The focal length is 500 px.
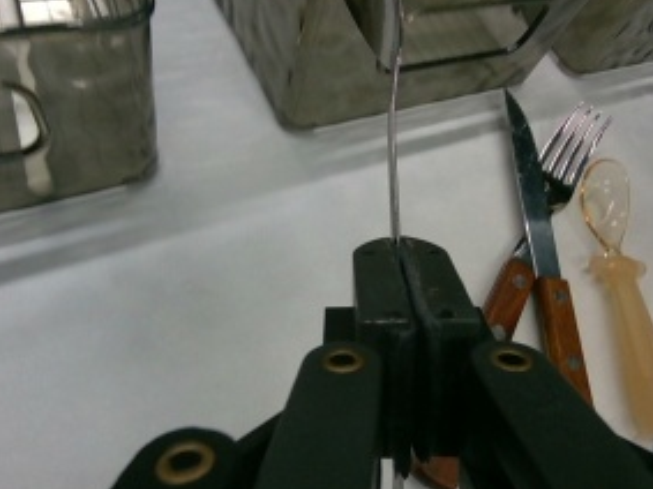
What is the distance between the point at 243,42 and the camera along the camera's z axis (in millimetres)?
230

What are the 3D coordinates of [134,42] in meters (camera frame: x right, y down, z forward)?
(-0.051, -0.054, 0.136)

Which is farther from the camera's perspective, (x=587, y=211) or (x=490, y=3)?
(x=587, y=211)

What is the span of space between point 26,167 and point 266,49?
10.2 cm

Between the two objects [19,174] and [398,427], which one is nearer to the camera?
[398,427]

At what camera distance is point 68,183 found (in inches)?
6.82

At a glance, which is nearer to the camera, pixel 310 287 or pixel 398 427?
pixel 398 427

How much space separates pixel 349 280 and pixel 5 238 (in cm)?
11.9

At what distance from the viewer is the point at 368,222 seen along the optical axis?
0.210 m

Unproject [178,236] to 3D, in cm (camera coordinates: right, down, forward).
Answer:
(-5.4, -0.3, 18.7)

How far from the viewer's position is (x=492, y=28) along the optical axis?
8.40 inches

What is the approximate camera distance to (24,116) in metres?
0.192

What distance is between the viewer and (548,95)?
0.278m

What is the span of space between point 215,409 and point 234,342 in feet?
0.075

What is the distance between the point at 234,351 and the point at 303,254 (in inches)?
1.80

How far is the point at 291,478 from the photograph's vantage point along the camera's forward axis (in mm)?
50

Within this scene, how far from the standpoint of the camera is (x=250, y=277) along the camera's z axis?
187 mm

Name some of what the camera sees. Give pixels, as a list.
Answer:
- metal spoon (393, 141)
